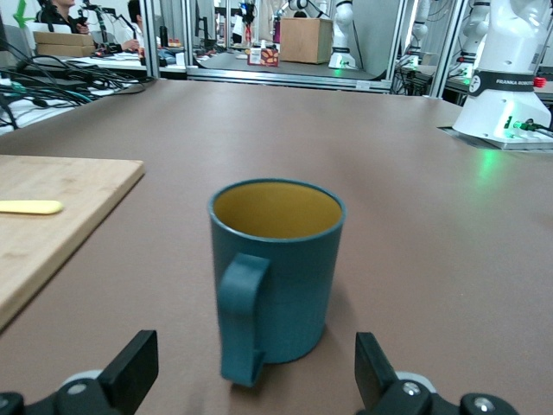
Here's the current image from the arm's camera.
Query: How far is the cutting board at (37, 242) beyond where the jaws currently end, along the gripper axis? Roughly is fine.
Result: About 0.12 m.
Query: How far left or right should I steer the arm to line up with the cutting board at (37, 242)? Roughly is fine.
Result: 0.20 m to the left.
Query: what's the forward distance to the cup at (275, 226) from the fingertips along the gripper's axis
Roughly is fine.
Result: About 0.07 m.
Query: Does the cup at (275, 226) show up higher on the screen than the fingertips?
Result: Yes.
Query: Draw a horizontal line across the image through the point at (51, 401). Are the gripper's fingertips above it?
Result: Yes.
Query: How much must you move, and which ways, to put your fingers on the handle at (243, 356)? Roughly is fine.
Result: 0.01 m to the left, 0.01 m down, 0.00 m forward.
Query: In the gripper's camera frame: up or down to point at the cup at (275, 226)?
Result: Up.
